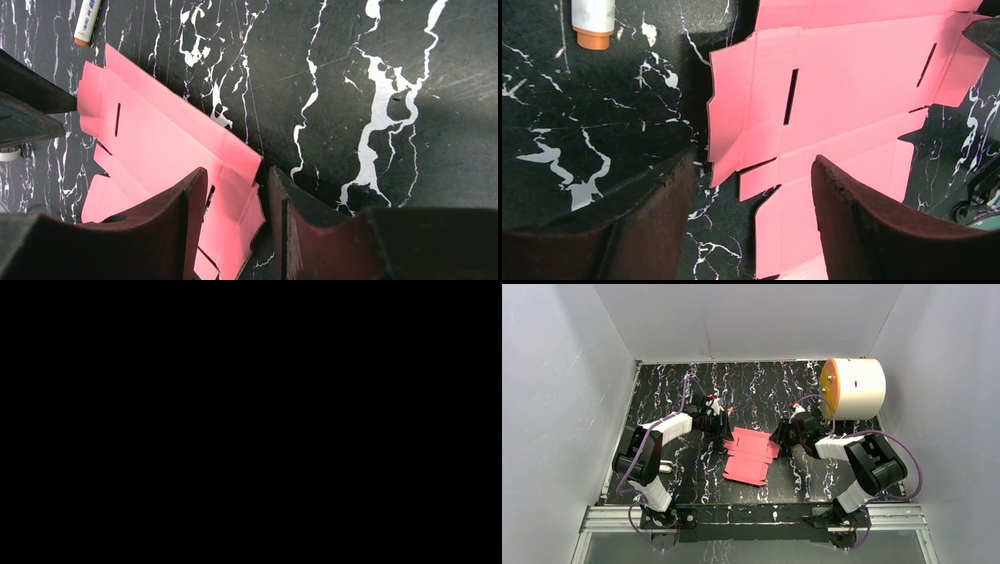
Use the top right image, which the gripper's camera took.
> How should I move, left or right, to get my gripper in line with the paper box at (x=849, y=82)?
right
